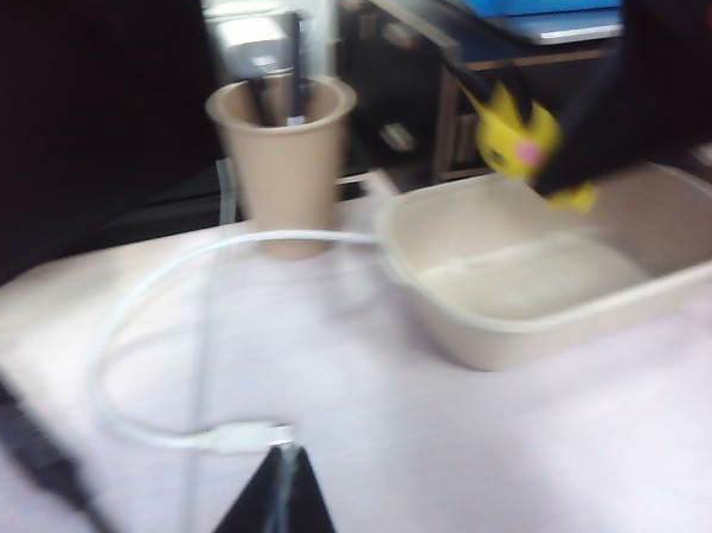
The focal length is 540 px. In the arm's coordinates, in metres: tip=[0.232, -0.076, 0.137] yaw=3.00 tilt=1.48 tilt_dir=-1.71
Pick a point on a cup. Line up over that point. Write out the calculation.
Cup: pixel (283, 160)
Spot straight below the gripper: below the image
Gap right in the image ~ -0.024 m
Gap up in the image ~ 0.200 m
Image right, in the arm's axes = (cos(yaw), sin(yaw)) = (cos(3.00), sin(3.00)) = (-0.990, 0.141)
Image up, in the arm's axes = (-sin(yaw), cos(yaw)) = (-0.141, -0.990)
Move = gap right * image right + gap up * image up = -0.024 * (-0.990, 0.141) + 0.200 * (-0.141, -0.990) = (-0.004, -0.201) m
Target = tip + move = (0.232, -0.076) + (-0.004, -0.201) = (0.228, -0.277) m
Distance to move = sqrt((-0.004)**2 + (-0.201)**2) = 0.201 m
Lined up before moving (within 0.02 m)? 0.201 >= 0.02, so no
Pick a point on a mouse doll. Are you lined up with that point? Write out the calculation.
Mouse doll: pixel (511, 141)
Spot straight below the gripper: below the image
Gap right in the image ~ 0.074 m
Gap up in the image ~ 0.143 m
Image right, in the arm's axes = (cos(yaw), sin(yaw)) = (cos(3.00), sin(3.00)) = (-0.990, 0.141)
Image up, in the arm's axes = (-sin(yaw), cos(yaw)) = (-0.141, -0.990)
Move = gap right * image right + gap up * image up = 0.074 * (-0.990, 0.141) + 0.143 * (-0.141, -0.990) = (-0.093, -0.131) m
Target = tip + move = (0.232, -0.076) + (-0.093, -0.131) = (0.139, -0.207) m
Distance to move = sqrt((-0.093)**2 + (-0.131)**2) = 0.161 m
Lined up (within 0.02 m)? 0.161 >= 0.02, so no
